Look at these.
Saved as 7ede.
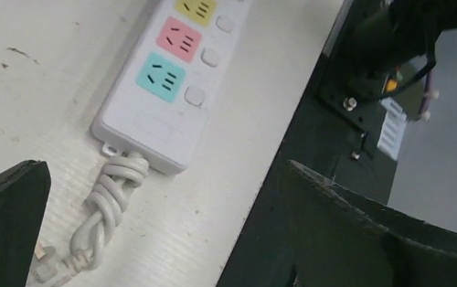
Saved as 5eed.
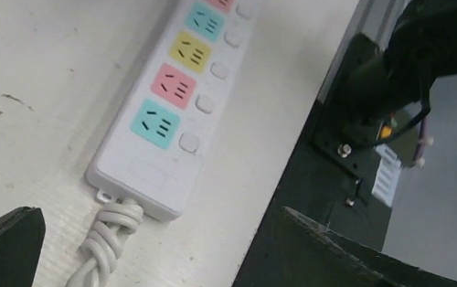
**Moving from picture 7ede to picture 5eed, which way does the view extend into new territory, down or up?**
Up.

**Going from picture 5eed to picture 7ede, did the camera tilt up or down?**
Down.

